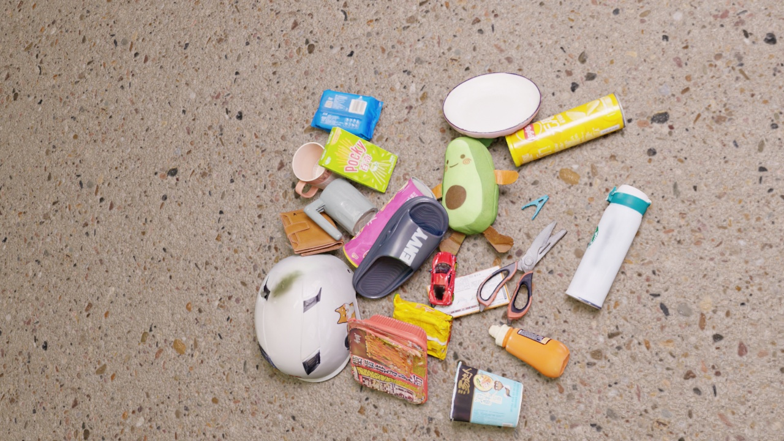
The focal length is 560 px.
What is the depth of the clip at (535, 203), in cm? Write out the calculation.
Edges: (521, 209), (549, 197)
True size across the view ≈ 5.9 cm
Size in the image = √((549 - 521)² + (209 - 197)²) = 30 px
Depth = focal length × true size / size in the image = 560 × 5.9 / 30 = 110.1 cm
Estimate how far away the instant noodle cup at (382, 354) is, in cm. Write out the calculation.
Edges: (387, 316), (387, 393)
True size across the view ≈ 14.7 cm
Size in the image = 393 - 316 = 77 px
Depth = focal length × true size / size in the image = 560 × 14.7 / 77 = 106.9 cm
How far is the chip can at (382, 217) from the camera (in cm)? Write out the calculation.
Edges: (345, 257), (425, 185)
True size across the view ≈ 21.8 cm
Size in the image = √((425 - 345)² + (257 - 185)²) = 108 px
Depth = focal length × true size / size in the image = 560 × 21.8 / 108 = 113.0 cm
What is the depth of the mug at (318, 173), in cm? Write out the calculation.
Edges: (301, 145), (323, 189)
True size across the view ≈ 10.7 cm
Size in the image = √((323 - 301)² + (189 - 145)²) = 49 px
Depth = focal length × true size / size in the image = 560 × 10.7 / 49 = 122.3 cm
